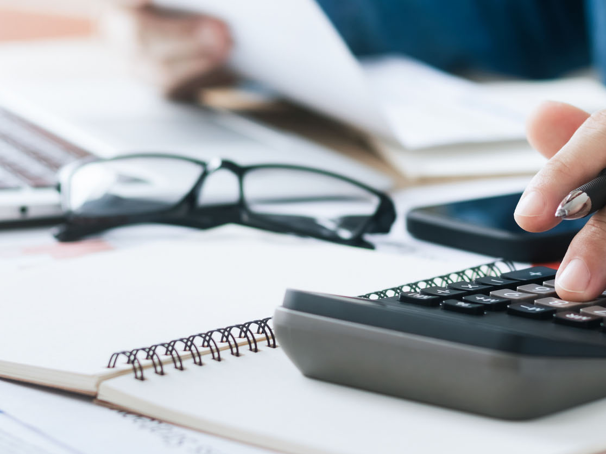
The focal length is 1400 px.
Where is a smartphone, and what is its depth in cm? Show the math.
Pixel: (490, 229)
Opposite edges: (407, 217), (569, 241)
Apparent size = √((569 − 407)² + (241 − 217)²) = 164 px
Real size ≈ 6.3 cm
Depth = focal length × real size / apparent size = 1400 × 6.3 / 164 = 53.8 cm
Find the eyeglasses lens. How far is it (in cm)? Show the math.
Pixel: (309, 202)
Opposite edges: (242, 189), (372, 213)
Apparent size = √((372 − 242)² + (213 − 189)²) = 132 px
Real size ≈ 5.6 cm
Depth = focal length × real size / apparent size = 1400 × 5.6 / 132 = 59.4 cm
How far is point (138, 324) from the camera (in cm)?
42.8
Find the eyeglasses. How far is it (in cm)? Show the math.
Pixel: (219, 197)
Opposite edges: (60, 187), (394, 206)
Apparent size = √((394 − 60)² + (206 − 187)²) = 335 px
Real size ≈ 13.7 cm
Depth = focal length × real size / apparent size = 1400 × 13.7 / 335 = 57.3 cm
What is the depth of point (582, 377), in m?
0.368
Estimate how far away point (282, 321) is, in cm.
38.3
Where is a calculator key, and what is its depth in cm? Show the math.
Pixel: (530, 274)
Opposite edges: (502, 276), (556, 273)
Apparent size = √((556 − 502)² + (276 − 273)²) = 54 px
Real size ≈ 1.7 cm
Depth = focal length × real size / apparent size = 1400 × 1.7 / 54 = 44.1 cm
